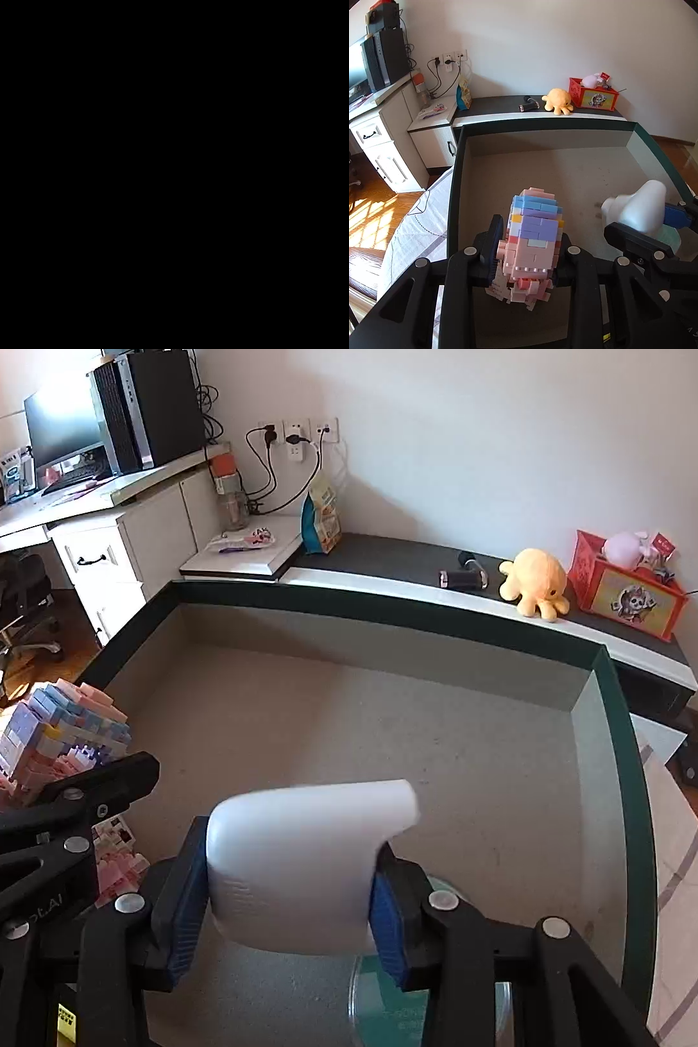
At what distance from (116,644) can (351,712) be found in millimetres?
144

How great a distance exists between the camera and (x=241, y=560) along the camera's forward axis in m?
0.986

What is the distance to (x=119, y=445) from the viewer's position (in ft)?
2.592

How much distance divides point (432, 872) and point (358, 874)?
0.092 meters

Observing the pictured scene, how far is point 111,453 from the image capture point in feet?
2.670

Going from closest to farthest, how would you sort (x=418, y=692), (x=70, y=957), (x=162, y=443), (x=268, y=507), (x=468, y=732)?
(x=70, y=957), (x=468, y=732), (x=418, y=692), (x=162, y=443), (x=268, y=507)

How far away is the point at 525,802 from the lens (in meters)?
0.188

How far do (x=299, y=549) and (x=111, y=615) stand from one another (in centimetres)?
58.6

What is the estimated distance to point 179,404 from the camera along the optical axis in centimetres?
83.8

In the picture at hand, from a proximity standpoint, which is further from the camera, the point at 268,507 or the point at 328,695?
the point at 268,507

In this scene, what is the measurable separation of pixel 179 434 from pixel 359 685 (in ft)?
3.635

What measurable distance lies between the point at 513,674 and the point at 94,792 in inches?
8.77

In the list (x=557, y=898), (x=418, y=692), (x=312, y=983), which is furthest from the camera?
(x=418, y=692)

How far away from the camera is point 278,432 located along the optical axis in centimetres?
101.5

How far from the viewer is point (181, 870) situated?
79 millimetres

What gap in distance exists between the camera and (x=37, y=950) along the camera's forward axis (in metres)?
0.048

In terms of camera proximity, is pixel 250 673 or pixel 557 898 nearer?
pixel 557 898

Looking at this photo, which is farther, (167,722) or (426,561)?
(426,561)

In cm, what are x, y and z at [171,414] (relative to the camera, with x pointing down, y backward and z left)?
(-82.7, -83.0, 45.3)

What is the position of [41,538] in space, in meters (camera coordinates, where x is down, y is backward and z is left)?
(-0.491, -0.818, 0.850)

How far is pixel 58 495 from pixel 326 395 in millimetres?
900

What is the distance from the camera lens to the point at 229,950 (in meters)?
0.133

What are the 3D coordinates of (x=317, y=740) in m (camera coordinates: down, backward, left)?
(0.023, -0.214, 0.017)
